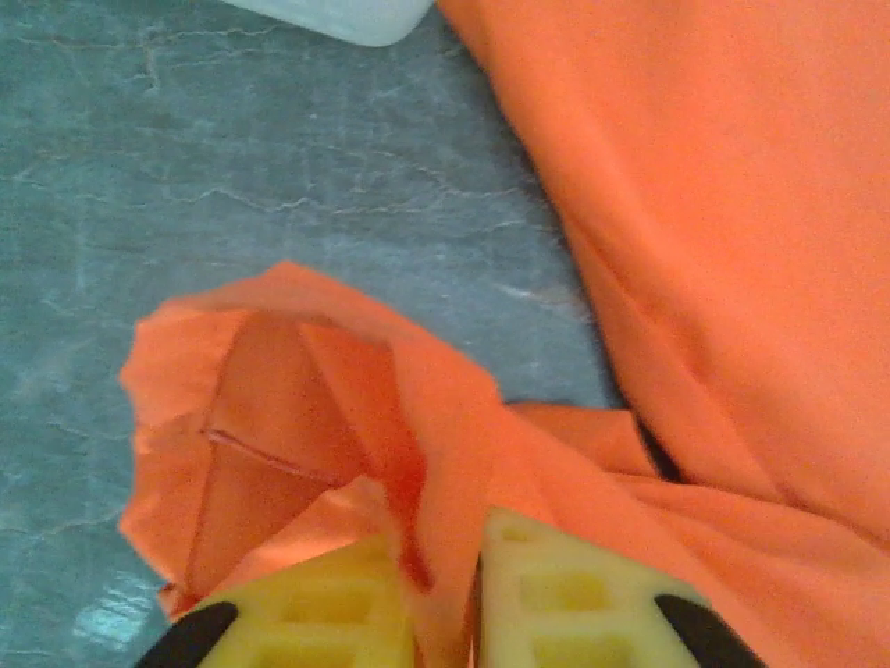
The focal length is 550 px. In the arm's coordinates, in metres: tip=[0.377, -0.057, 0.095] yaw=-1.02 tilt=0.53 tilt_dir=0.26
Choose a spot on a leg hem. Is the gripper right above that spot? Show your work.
Leg hem: pixel (264, 418)
Going straight down, the gripper lands at: (445, 537)
Error right in the image ~ -0.039 m
Error up in the image ~ 0.016 m
Image right, in the arm's axes = (cos(yaw), sin(yaw)) = (cos(-1.02), sin(-1.02)) = (0.523, -0.852)
Image up, in the arm's axes = (-sin(yaw), cos(yaw)) = (0.852, 0.523)
Move = error right * image right + error up * image up = -0.039 * (0.523, -0.852) + 0.016 * (0.852, 0.523) = (-0.007, 0.042) m
Goal = tip + move = (0.377, -0.057) + (-0.007, 0.042) = (0.370, -0.015) m
Length of the move = sqrt((-0.007)**2 + 0.042**2) = 0.043 m
Lined up (within 0.02 m)? 0.043 >= 0.02, so no
